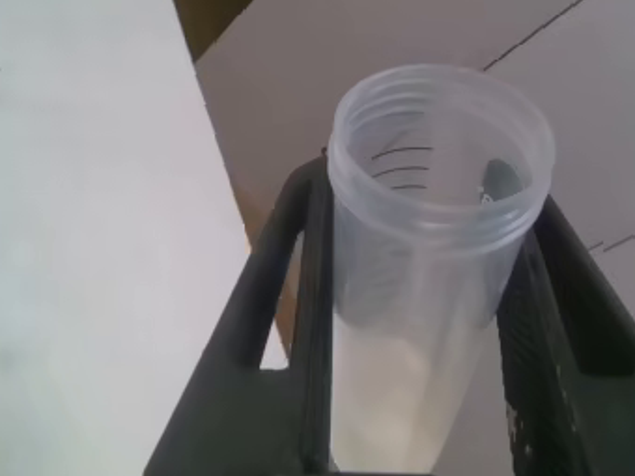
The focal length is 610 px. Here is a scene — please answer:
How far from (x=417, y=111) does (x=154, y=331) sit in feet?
0.891

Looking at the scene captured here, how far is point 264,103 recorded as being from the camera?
4.392ft

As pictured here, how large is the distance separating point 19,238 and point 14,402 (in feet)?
0.281

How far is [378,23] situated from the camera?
1143mm

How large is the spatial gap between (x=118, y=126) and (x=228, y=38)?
3.161ft

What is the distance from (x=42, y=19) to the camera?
15.82 inches

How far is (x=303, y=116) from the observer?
1.309 m

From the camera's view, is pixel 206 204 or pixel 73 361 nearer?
pixel 73 361

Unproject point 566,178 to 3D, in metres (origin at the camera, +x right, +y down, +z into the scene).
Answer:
(0.421, -0.101, 0.992)

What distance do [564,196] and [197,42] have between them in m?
1.191

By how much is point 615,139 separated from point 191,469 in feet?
3.332

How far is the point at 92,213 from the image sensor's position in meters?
0.363

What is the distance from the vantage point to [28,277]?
322 millimetres

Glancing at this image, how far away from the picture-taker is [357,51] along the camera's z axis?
3.901 feet

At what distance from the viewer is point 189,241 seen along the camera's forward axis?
398 mm

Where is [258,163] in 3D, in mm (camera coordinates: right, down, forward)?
(-135, -175, 1421)

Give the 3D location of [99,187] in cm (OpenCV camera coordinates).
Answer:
(-13.0, -3.1, 37.4)

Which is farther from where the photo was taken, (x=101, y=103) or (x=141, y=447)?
(x=101, y=103)

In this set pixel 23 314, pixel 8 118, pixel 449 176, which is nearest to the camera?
pixel 449 176

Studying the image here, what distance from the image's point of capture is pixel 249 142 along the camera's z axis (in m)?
1.403

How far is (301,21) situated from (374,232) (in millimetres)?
1196

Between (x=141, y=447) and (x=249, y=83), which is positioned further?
(x=249, y=83)

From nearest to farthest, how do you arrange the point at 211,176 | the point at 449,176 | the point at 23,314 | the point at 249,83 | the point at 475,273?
1. the point at 475,273
2. the point at 449,176
3. the point at 23,314
4. the point at 211,176
5. the point at 249,83
